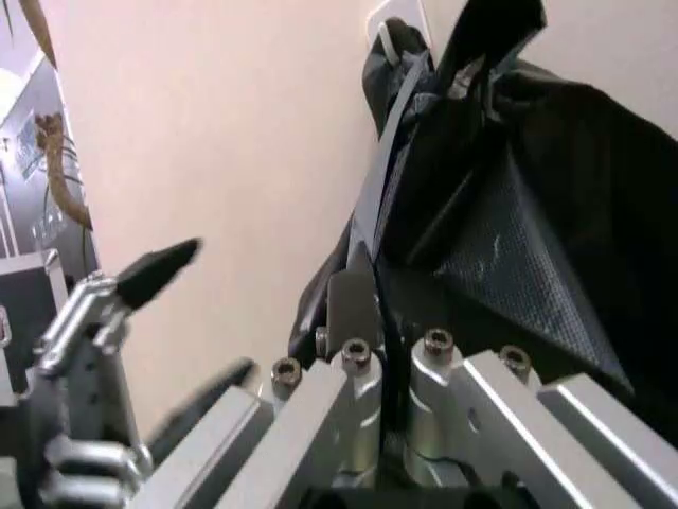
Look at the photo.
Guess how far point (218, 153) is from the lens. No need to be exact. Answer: about 17 in
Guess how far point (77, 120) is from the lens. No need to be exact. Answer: about 24 in
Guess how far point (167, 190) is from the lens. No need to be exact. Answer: about 20 in
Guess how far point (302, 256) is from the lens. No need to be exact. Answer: about 15 in
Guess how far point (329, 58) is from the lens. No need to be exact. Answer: about 14 in
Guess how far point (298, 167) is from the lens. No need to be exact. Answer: about 15 in
